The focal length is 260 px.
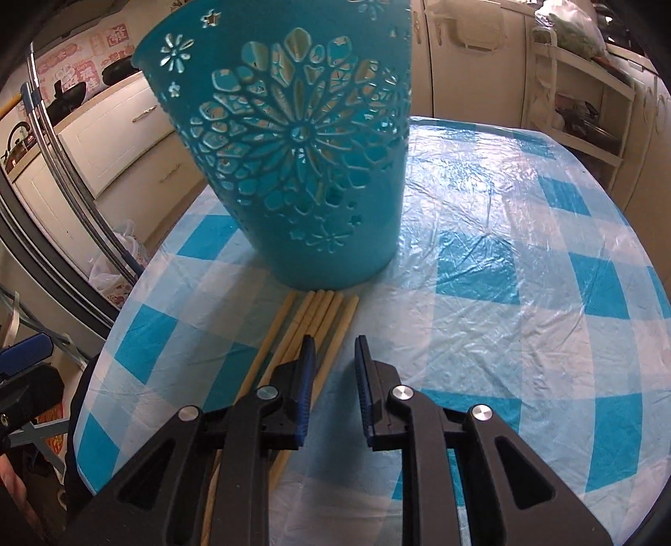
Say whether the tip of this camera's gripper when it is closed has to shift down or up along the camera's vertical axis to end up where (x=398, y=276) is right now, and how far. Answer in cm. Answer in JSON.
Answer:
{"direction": "up", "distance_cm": 3.9}

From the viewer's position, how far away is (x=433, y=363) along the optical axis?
0.118 metres

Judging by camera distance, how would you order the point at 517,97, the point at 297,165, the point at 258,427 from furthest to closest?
the point at 517,97 > the point at 297,165 > the point at 258,427

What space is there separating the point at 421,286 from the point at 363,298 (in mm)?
36

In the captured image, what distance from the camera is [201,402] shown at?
0.123 meters

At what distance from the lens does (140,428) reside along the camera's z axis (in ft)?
0.367

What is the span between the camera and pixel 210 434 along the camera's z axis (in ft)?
0.198

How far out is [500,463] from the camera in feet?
0.145

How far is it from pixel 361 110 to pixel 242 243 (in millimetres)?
154

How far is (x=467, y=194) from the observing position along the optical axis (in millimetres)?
193

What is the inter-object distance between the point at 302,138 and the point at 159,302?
0.180m

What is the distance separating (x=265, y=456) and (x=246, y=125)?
4.01 inches

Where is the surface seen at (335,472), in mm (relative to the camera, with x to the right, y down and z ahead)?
(0, 87, 94)

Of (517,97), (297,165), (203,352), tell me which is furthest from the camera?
(517,97)

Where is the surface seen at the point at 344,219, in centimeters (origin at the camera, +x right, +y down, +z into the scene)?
(0.4, -2.8, 11.4)

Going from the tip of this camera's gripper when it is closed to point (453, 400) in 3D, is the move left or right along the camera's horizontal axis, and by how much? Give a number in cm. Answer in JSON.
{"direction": "right", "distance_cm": 5.6}

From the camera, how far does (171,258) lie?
209mm

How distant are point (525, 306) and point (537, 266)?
3.8cm

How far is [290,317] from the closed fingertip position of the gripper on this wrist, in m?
0.038

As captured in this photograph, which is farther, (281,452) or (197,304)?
(197,304)

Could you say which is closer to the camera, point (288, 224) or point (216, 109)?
point (216, 109)

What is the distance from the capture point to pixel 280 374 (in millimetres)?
91

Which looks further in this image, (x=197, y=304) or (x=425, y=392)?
(x=197, y=304)

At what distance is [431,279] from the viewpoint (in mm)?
149

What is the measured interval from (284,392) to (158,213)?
1.254 m

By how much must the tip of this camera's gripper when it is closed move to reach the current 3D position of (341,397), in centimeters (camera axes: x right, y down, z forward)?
(0.2, 2.0, -1.2)

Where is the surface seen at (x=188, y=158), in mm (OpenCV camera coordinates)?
(-747, -624, 1041)
